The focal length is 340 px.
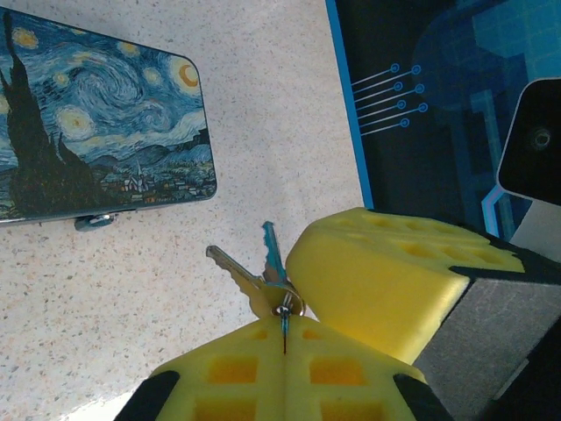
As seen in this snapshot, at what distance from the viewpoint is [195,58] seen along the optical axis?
1.333 ft

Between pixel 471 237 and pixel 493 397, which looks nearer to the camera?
pixel 493 397

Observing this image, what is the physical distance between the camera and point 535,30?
21.09 inches

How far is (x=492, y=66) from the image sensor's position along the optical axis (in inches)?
22.71

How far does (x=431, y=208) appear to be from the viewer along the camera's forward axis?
670 mm

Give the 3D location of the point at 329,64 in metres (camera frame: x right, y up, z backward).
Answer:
(0.094, 0.281, -0.657)

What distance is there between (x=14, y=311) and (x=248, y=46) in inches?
16.36

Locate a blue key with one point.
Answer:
(271, 246)

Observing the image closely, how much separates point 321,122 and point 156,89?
0.38 meters

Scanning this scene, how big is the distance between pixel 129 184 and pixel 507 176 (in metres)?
0.23

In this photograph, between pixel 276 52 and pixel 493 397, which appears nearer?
pixel 493 397

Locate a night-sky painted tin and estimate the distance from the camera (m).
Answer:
(97, 132), 0.235 m

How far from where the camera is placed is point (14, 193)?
0.640 ft

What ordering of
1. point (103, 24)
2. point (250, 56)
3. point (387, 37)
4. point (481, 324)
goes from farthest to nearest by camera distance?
point (387, 37)
point (250, 56)
point (103, 24)
point (481, 324)

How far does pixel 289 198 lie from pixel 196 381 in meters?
0.45

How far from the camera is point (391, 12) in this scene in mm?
669

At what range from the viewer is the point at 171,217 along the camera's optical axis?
14.01 inches

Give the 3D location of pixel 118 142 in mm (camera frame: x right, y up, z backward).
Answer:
(-117, 49, -246)

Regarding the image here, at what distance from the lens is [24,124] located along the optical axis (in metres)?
0.20
